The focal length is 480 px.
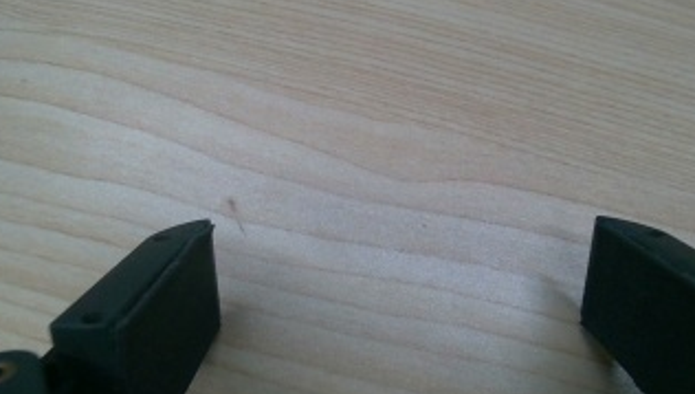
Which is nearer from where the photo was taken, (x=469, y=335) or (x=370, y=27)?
(x=469, y=335)

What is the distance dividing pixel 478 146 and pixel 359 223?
4.4cm

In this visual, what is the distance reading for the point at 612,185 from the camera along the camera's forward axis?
0.460 ft

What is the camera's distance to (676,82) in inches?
6.06

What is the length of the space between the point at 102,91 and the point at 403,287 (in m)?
0.110

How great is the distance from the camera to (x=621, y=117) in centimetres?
14.9

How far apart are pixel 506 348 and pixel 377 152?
66 mm

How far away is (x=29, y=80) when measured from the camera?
0.152 meters

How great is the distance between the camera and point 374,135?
0.146 meters

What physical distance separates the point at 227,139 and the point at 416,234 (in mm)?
63

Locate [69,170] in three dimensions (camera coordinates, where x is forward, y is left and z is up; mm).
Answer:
(140, 80, 8)

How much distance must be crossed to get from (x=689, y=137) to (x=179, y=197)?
15.7 centimetres

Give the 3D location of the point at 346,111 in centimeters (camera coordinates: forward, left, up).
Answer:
(14.9, 0.0, 2.6)

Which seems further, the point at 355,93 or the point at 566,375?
the point at 355,93

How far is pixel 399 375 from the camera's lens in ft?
0.402

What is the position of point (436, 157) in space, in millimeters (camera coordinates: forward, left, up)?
(144, -27, 12)

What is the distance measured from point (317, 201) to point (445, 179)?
3.8cm

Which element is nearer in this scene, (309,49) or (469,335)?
(469,335)

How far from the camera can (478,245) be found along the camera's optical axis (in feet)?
0.440

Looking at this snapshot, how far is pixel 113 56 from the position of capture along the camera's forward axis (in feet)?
0.511

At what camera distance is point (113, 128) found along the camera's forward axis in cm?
14.6
